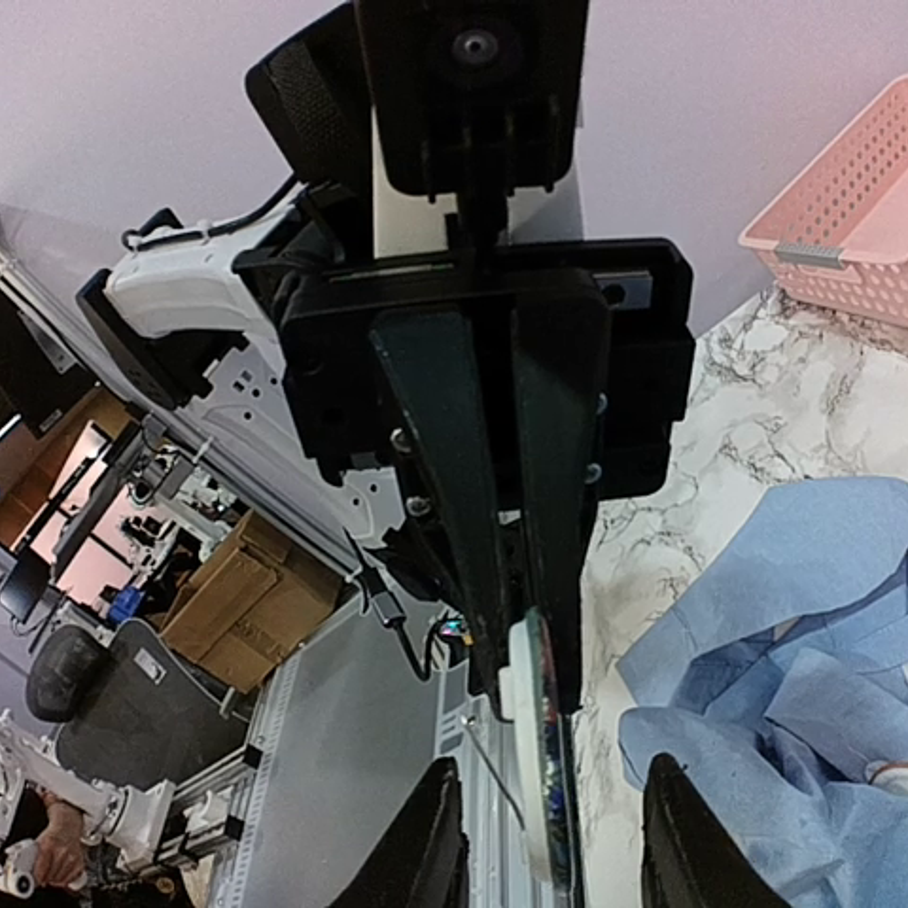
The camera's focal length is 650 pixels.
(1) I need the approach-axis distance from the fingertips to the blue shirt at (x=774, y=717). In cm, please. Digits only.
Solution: 12.6
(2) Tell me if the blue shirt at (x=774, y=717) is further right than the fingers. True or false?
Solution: true
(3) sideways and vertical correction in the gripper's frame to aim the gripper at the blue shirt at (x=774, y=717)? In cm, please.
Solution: right: 10.4 / down: 13.3
